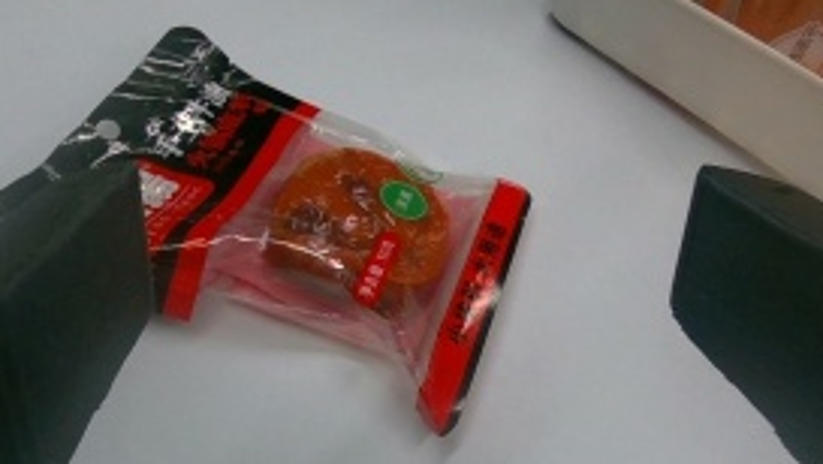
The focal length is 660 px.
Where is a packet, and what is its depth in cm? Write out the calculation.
Pixel: (305, 221)
Opposite edges: (82, 126), (490, 322)
Size in pixels = √((490 − 82)² + (322 − 126)²) = 453 px
Physical size ≈ 15.4 cm
Distance = focal length × physical size ÷ size in pixels = 660 × 15.4 ÷ 453 = 22.4 cm
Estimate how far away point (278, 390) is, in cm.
19.4
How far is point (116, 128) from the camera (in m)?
0.231
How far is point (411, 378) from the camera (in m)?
0.203
